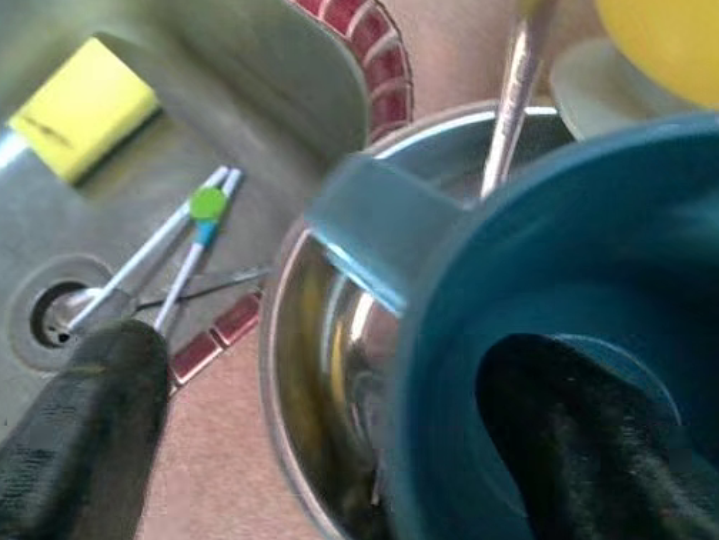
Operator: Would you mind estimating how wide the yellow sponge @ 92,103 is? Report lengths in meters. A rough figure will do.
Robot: 0.09 m
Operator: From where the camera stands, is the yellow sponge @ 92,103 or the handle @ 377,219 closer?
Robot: The handle
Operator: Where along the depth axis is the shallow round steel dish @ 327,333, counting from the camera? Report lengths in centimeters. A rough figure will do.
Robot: 16 cm
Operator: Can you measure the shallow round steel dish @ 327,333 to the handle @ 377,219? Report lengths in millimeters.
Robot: 58 mm
